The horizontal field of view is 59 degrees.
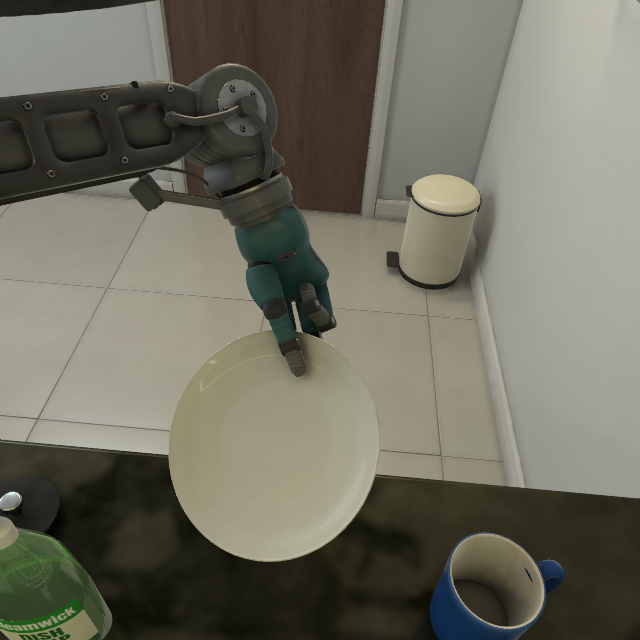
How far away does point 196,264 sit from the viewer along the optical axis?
7.369 feet

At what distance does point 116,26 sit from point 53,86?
38.7cm

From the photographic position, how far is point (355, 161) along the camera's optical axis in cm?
236.8

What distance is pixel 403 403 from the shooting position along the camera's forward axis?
1.795 metres

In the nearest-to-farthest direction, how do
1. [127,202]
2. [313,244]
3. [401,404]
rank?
[401,404]
[313,244]
[127,202]

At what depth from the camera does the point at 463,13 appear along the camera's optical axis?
1951 millimetres

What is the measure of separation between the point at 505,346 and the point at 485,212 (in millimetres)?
632

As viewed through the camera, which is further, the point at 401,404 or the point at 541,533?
the point at 401,404

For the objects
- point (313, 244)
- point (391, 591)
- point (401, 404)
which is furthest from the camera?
point (313, 244)

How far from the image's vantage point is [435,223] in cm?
200.1

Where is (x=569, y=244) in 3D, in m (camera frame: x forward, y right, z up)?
(1.354, 0.599, 0.181)

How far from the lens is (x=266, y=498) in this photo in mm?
497

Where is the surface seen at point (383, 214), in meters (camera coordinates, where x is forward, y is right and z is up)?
(2.519, 0.284, 0.471)

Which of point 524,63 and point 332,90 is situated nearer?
point 524,63

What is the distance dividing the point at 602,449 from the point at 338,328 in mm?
1062

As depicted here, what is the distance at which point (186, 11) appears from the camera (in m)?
2.015

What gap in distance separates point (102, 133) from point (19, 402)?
158.4 cm

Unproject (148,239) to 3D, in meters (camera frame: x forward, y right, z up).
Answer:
(2.349, -0.715, 0.335)

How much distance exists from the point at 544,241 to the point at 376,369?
2.212 feet

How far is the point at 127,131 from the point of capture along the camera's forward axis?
1.323ft

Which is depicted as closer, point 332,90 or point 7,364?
point 7,364

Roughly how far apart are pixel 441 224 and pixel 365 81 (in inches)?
25.11

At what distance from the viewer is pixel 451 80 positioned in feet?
6.921
